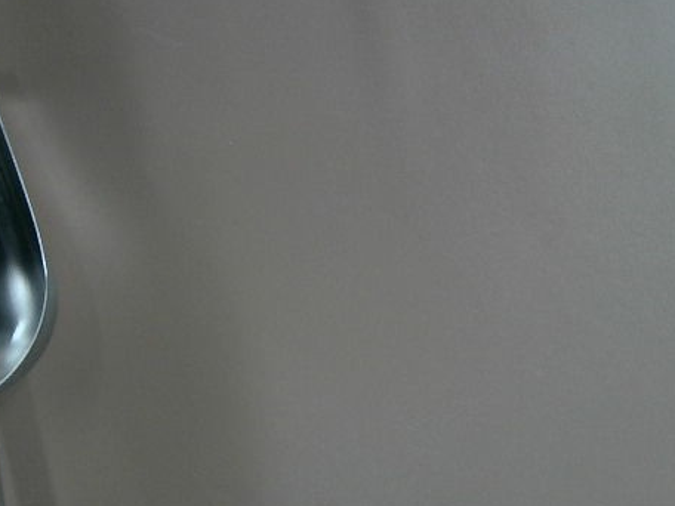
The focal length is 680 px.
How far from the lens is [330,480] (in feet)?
1.11

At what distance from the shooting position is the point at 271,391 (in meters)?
0.33

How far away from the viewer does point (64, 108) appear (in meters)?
0.32

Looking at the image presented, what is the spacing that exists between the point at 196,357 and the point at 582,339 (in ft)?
0.60

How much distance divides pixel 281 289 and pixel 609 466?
0.578 ft

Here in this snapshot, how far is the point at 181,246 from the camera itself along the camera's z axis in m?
0.33

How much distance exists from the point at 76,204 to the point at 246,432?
0.452ft

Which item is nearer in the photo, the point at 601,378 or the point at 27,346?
the point at 27,346

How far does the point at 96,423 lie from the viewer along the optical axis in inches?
13.25

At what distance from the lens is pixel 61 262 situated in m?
0.33

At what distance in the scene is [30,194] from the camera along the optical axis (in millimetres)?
326

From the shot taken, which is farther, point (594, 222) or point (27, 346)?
point (594, 222)

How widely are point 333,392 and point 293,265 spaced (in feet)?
0.21

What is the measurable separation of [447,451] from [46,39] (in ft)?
0.90

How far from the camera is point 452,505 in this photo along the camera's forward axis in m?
0.34

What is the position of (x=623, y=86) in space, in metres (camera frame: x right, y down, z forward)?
(0.132, -0.077, 0.316)

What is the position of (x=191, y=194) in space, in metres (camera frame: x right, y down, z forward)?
(-0.070, -0.028, 0.325)

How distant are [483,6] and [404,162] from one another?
80mm

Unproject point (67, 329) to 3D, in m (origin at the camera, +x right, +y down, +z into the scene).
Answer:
(-0.132, 0.037, 0.332)

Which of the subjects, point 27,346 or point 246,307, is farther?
point 246,307

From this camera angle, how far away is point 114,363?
333 mm
